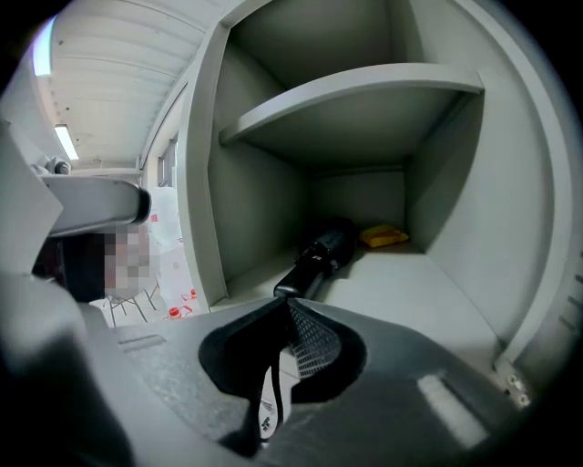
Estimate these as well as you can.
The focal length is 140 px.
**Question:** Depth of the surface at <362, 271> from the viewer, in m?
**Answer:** 0.189 metres.

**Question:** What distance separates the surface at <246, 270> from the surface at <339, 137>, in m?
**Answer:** 0.250 metres.

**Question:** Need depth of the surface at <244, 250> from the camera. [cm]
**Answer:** 20.7 centimetres.

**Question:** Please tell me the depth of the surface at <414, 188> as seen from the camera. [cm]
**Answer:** 24.4 centimetres.

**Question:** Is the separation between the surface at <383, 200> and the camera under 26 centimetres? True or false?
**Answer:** False.

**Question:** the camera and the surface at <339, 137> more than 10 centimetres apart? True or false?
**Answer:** True.

